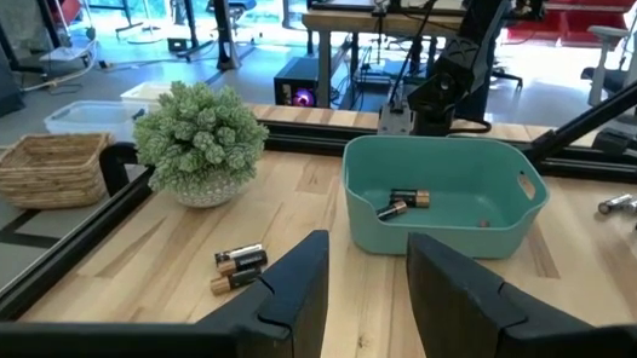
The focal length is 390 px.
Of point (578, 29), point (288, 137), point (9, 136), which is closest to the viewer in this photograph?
point (288, 137)

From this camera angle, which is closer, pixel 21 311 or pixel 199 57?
pixel 21 311

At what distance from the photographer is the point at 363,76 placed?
118.13 inches

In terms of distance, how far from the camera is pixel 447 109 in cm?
54.2

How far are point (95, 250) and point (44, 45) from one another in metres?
4.309

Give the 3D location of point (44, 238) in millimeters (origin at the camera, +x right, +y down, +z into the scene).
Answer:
(-1180, 259, 1727)

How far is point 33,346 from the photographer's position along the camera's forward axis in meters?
0.036

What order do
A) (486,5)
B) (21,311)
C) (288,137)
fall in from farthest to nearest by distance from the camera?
1. (288,137)
2. (486,5)
3. (21,311)

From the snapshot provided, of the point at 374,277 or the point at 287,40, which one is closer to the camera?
the point at 374,277

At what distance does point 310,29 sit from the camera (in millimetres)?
1857

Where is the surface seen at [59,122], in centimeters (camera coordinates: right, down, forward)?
(-142.1, -31.0, 221.0)

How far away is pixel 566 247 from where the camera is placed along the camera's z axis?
0.419 meters

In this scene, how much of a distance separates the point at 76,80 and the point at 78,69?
0.194 m

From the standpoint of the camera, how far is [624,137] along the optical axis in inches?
17.01

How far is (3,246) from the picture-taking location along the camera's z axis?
1.693 m

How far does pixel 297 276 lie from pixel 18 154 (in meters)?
2.427

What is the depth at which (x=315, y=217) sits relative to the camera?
0.476 metres

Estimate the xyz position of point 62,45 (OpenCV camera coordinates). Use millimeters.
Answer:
(-2473, -1296, 3884)

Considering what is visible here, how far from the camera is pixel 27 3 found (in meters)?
3.575

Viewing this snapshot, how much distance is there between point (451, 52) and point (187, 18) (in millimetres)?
4180

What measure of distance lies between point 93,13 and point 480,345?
17.392 feet

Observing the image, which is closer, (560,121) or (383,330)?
(383,330)

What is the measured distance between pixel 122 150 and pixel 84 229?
0.147 m
